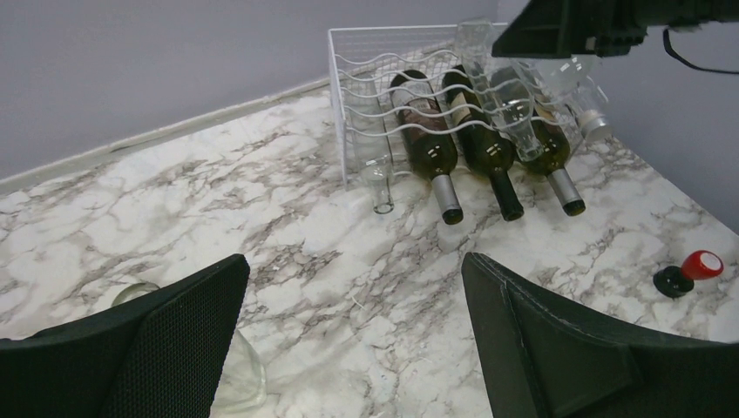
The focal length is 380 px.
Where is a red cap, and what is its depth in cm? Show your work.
Location: (701, 267)
Endpoints: (696, 251), (706, 279)
Apparent size = √((706 - 696)² + (279 - 251)²) = 30 px
Actual size ≈ 3.6 cm
Distance from the camera = focal length · actual size / apparent size = 380 · 3.6 / 30 = 45.6 cm
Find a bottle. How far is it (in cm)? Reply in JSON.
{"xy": [430, 147], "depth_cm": 55.4}
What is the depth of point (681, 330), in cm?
49.0
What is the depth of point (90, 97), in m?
0.552
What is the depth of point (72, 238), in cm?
51.7
